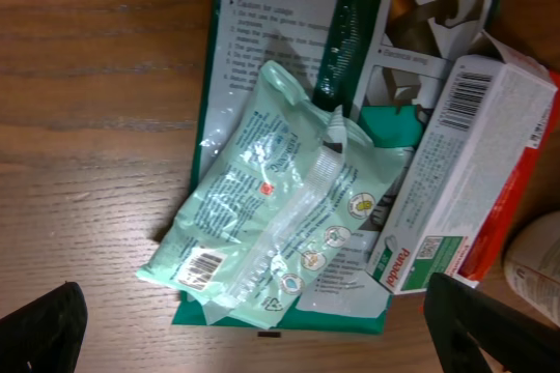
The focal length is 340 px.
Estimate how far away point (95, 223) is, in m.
0.19
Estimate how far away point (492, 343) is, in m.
0.07
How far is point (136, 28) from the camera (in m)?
0.16
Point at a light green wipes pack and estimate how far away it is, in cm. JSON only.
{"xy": [300, 175], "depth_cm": 14.9}
